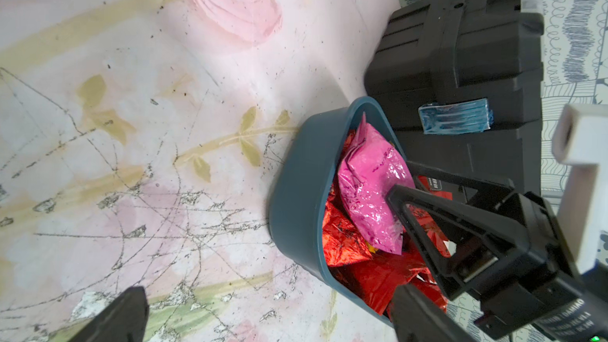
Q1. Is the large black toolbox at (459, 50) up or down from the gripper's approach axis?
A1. up

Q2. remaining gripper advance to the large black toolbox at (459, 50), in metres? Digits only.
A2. 0.250

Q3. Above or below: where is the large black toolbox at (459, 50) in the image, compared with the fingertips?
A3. above

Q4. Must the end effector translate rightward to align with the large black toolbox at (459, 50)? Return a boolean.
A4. true

